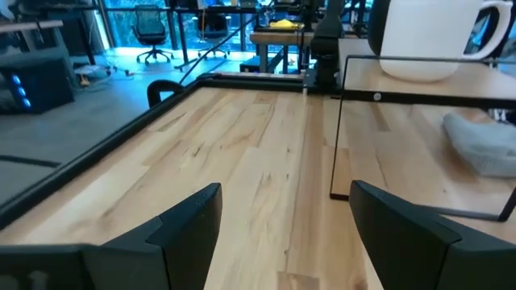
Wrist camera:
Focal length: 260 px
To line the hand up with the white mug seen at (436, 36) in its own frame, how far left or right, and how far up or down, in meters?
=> 0.175 meters to the right / 0.073 meters up
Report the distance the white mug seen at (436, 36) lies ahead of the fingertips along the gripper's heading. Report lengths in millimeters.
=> 200 millimeters
